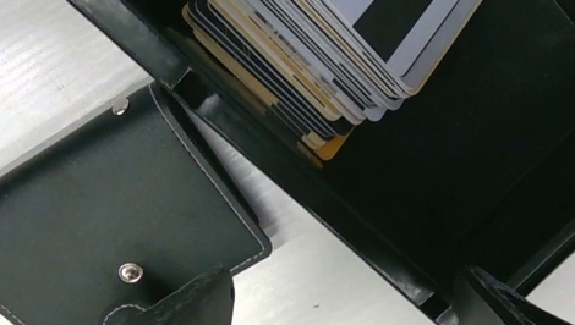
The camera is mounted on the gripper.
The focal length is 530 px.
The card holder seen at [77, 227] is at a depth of 20.9 cm.
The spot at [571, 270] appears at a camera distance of 23.0 cm.
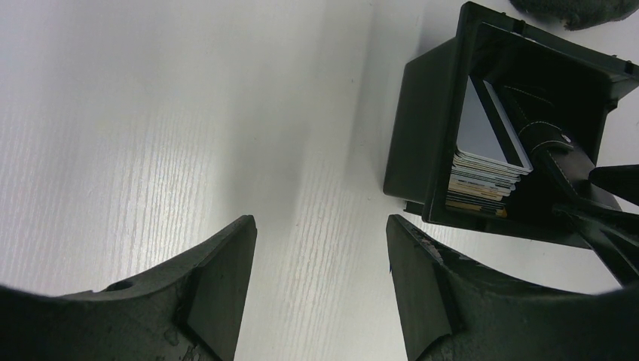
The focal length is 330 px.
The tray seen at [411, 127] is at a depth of 21.7 cm.
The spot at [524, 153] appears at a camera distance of 20.6 cm.
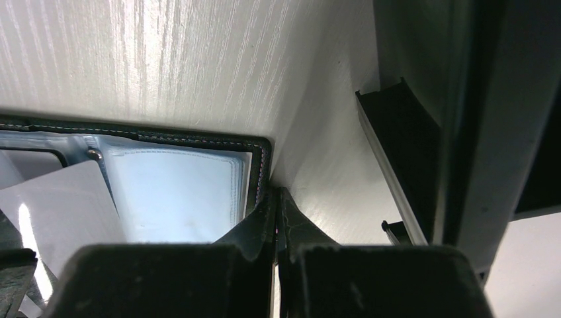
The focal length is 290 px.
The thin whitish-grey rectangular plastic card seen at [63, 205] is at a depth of 13.2 cm.
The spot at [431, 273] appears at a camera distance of 3.2 cm.
